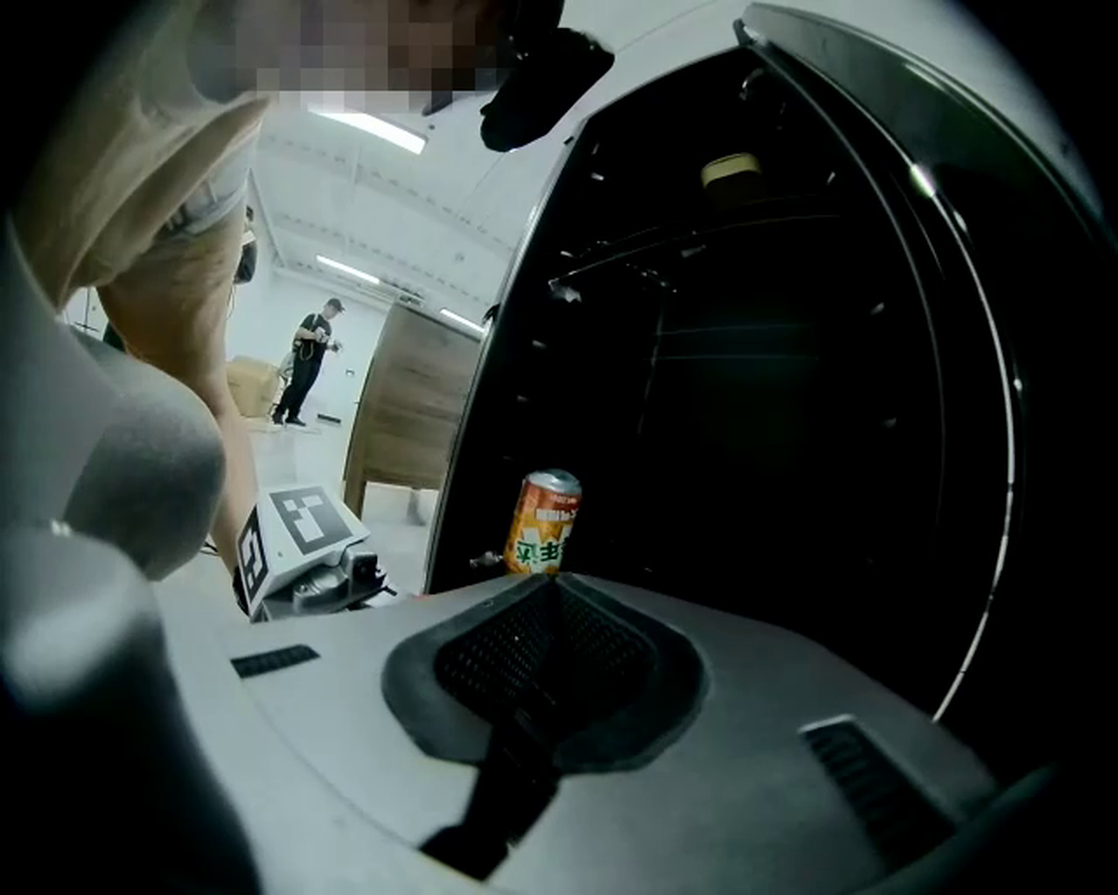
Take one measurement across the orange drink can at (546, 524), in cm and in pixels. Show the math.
Actual span ~ 5.6 cm
Endpoints: (515, 515), (570, 531)
Span in pixels = sqrt((570 - 515)**2 + (531 - 515)**2) = 57 px
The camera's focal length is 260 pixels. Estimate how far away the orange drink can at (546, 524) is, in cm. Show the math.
Distance = focal length * actual span / span in pixels = 260 * 5.6 / 57 = 25.5 cm
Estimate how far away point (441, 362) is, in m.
0.83
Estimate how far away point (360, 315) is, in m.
3.87
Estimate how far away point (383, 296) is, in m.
4.03
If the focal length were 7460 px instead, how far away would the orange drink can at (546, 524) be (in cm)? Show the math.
Distance = focal length * actual span / span in pixels = 7460 * 5.6 / 57 = 732.9 cm
